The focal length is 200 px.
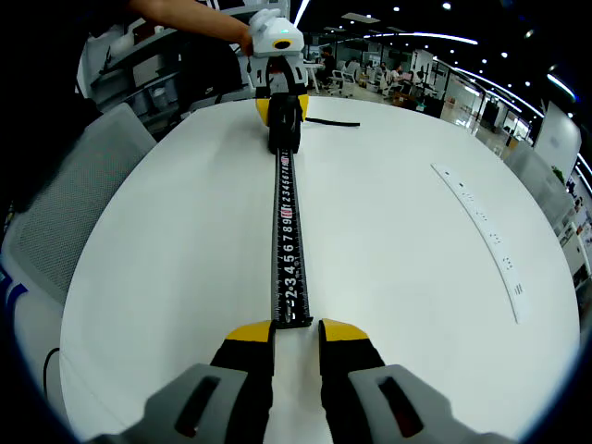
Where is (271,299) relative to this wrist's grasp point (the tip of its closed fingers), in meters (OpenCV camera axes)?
(-0.025, -0.009, 0.013)

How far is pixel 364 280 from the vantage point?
0.151 meters

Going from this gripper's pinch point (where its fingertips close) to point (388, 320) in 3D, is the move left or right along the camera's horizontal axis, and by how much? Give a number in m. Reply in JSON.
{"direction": "right", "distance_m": 0.065}

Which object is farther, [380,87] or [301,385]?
[380,87]

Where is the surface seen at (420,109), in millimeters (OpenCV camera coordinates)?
(2667, -2612, 3104)

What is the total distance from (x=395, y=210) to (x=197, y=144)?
1.156 ft

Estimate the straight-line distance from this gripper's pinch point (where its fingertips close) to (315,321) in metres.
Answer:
0.011

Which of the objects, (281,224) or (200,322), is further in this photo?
(281,224)

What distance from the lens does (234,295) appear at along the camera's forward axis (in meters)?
0.142

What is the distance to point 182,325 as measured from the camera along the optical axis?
4.77 inches

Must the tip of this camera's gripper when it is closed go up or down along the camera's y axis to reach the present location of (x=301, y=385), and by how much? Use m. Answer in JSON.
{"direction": "down", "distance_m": 0.043}

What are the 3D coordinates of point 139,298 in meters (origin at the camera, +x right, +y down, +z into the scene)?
(-0.151, 0.066, 0.129)

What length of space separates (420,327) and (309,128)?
1.192ft

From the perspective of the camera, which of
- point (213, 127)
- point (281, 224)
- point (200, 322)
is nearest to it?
point (200, 322)

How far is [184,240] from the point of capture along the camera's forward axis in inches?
6.84

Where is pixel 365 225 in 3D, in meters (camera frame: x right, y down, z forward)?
(0.067, -0.003, 0.188)

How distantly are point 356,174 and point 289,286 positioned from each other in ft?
0.588

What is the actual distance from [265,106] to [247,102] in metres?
0.349

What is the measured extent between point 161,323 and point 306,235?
0.507ft

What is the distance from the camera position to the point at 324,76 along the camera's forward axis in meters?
3.411

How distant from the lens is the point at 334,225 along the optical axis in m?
0.188

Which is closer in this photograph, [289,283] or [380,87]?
[289,283]

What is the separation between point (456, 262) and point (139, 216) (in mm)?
385

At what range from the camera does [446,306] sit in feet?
0.424

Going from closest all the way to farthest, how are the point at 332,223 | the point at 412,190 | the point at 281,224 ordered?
the point at 281,224 < the point at 332,223 < the point at 412,190

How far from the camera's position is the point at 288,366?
0.108 m

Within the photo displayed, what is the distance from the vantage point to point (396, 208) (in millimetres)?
205
